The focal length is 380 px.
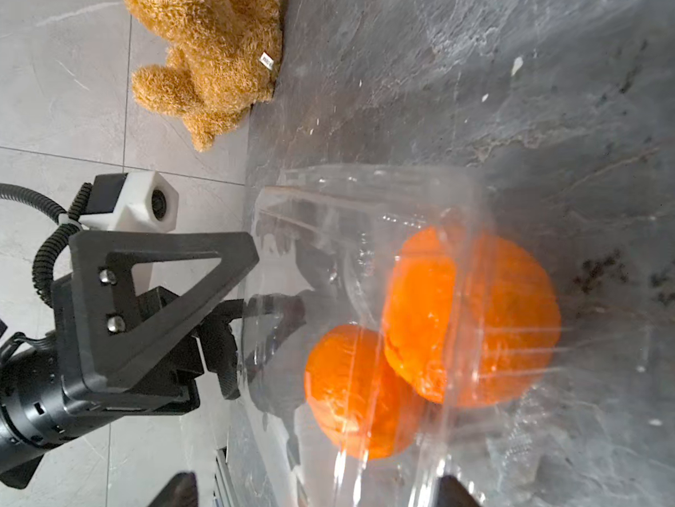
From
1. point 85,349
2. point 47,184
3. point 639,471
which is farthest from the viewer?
point 47,184

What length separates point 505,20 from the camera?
0.539 feet

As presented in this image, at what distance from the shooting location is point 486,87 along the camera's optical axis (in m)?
0.171

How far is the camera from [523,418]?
0.466 ft

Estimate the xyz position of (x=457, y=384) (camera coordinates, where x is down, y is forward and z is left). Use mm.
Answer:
(39, 121, -37)

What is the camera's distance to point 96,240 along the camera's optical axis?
0.525 ft

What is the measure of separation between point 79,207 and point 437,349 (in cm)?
22.7

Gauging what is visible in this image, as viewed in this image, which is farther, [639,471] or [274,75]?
[274,75]

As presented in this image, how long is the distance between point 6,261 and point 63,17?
32.8 centimetres

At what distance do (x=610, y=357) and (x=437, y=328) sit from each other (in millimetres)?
51

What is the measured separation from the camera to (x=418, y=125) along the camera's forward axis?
21.1 cm

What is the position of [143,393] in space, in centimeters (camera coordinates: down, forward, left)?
(6.3, 17.7, 9.3)

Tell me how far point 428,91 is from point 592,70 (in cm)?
8.6

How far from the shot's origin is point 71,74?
21.21 inches

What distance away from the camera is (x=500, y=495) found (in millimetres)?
147

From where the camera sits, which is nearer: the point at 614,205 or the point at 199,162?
the point at 614,205

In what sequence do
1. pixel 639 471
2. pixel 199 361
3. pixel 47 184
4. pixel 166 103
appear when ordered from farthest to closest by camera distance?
pixel 47 184 > pixel 166 103 > pixel 199 361 > pixel 639 471

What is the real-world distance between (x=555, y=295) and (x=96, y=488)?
2.346 feet

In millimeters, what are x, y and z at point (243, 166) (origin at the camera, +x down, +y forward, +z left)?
(-135, 645, 160)

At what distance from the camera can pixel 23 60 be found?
0.515 meters

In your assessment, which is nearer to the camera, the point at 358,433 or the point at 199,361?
the point at 358,433

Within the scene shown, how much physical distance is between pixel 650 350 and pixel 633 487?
36 mm

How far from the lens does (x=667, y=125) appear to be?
112mm
